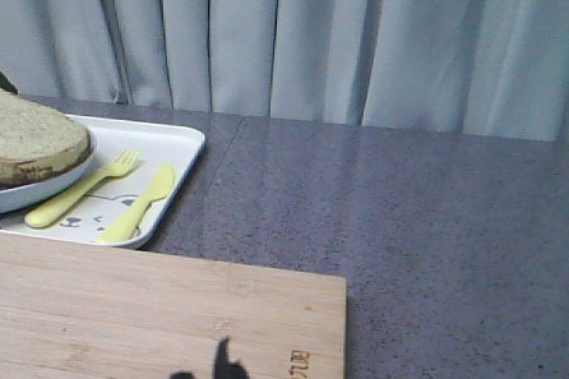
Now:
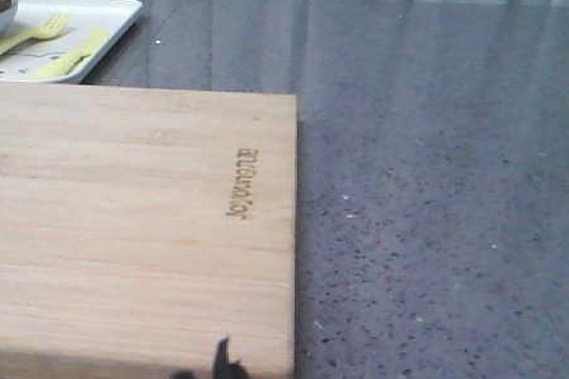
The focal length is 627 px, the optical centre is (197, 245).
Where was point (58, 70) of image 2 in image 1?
[129, 223]
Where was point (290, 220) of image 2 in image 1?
out of view
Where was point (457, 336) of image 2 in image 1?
out of view
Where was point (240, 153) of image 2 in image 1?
[293, 356]
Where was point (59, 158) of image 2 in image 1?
[133, 353]
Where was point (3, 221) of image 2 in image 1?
out of view
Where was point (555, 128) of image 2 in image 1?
out of view
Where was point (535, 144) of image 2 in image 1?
out of view
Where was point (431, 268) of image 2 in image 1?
out of view
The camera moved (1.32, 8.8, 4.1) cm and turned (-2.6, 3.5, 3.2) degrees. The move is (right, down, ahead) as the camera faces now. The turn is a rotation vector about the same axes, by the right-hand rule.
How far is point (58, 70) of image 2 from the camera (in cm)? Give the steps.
Match in image 1: (129, 223)
Lens distortion: small
Corrected for the turn = (129, 223) rotated by (2.6, -3.5, -3.2) degrees = (88, 199)
Disparity in y = 199 − 70 = 129 px
Pixels from centre = 199 − 245 = -46 px
Depth = (focal length × move down − pixels from centre × move ahead) / disparity = (627 × 8.8 − (-46) × 4.1) / 129 = (5517.6 − (-188.6)) / 129 = 5706.2 / 129 = 44.2 cm
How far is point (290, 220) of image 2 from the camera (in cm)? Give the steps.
Match in image 1: out of view, so can't triangulate
Estimated depth ≈ 25.5 cm
